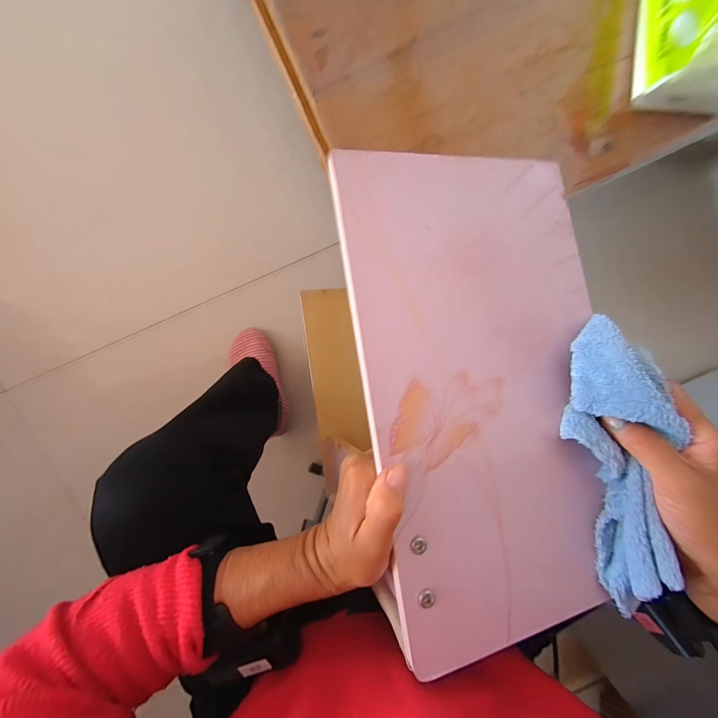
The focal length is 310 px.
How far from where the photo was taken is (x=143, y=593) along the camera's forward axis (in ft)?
0.689

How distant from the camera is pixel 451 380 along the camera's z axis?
0.710 ft

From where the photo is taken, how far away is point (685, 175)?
786mm

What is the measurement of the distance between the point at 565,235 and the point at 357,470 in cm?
25.2

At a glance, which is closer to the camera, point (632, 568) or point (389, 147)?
point (632, 568)

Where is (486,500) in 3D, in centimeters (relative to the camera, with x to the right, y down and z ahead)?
(8.7, 9.6, 21.2)

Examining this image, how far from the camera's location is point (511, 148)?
1.057 feet

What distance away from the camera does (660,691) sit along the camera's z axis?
0.603 m

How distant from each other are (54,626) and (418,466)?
255 millimetres

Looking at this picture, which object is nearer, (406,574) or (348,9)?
(406,574)

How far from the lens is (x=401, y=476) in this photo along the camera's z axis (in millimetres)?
188

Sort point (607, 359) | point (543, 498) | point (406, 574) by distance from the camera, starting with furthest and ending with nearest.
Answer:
point (543, 498), point (607, 359), point (406, 574)

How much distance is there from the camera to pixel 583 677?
2.661ft

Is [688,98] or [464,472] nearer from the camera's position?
[464,472]

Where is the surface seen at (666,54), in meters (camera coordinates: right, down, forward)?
(0.283, -0.280, 0.287)

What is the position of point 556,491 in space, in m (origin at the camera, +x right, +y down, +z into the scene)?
(0.153, 0.102, 0.242)

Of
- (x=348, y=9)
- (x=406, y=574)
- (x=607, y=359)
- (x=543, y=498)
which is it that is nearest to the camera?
(x=406, y=574)

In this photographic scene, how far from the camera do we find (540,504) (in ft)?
0.790

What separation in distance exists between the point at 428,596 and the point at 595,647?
89.4 centimetres

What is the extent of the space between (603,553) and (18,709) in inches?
14.37

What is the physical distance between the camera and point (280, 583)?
21.1cm

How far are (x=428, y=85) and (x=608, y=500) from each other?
0.400 meters

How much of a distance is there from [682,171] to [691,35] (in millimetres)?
742
